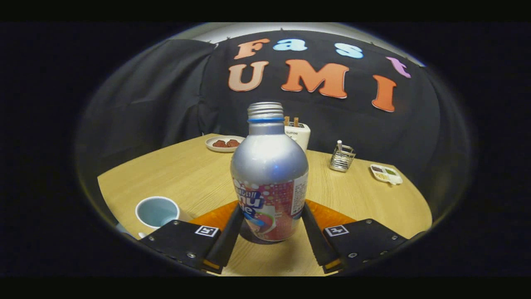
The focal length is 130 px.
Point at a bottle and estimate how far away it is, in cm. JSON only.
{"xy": [270, 161], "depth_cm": 9.5}
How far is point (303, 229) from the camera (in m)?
0.203
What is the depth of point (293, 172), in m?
0.097
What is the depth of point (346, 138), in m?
0.664
